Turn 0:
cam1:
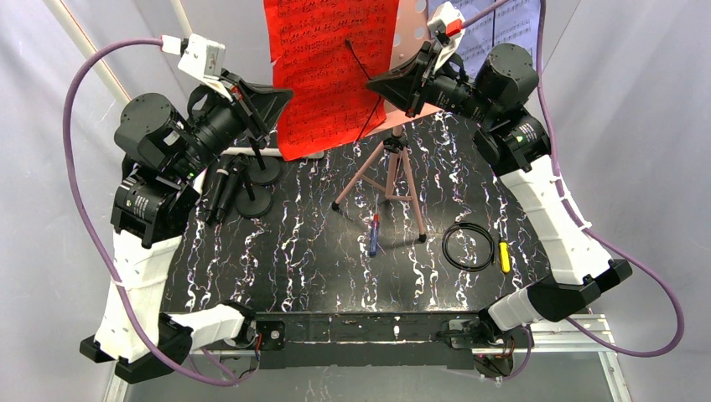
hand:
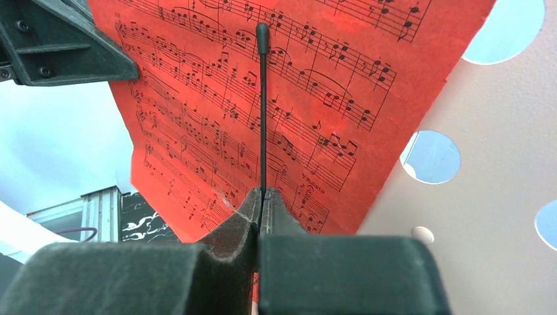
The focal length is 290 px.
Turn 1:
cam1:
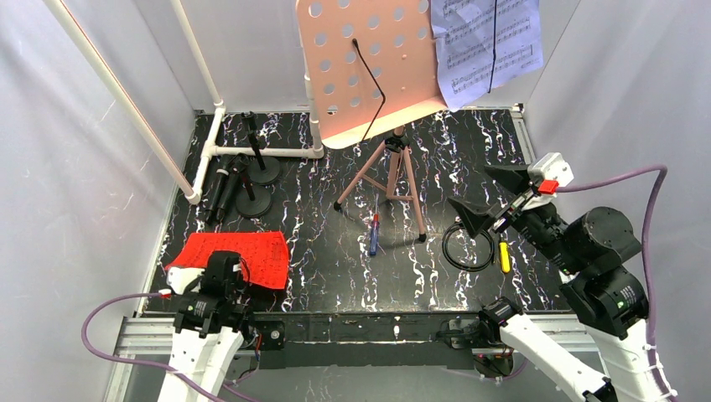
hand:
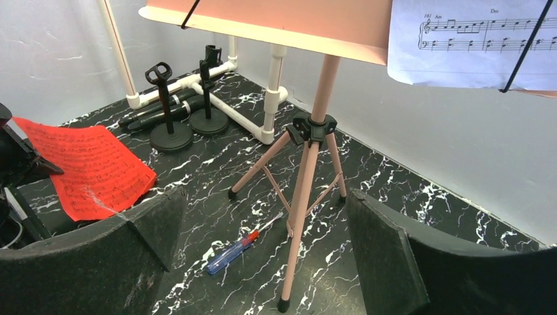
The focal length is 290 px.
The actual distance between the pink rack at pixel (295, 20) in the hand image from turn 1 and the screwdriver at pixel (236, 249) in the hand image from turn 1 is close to 429 millimetres.
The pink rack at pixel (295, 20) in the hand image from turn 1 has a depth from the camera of 263 millimetres.
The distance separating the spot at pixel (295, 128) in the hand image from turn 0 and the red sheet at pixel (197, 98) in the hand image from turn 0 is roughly 74 millimetres.
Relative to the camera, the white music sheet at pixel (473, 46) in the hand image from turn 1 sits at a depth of 224 millimetres.
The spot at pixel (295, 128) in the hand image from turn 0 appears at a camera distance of 135 millimetres.
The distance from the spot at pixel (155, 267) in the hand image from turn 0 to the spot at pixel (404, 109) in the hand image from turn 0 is 96 millimetres.
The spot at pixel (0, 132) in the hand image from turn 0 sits 634 millimetres from the camera.
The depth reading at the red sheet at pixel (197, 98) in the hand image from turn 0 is 175 millimetres.
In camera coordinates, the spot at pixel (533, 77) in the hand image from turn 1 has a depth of 218 millimetres.
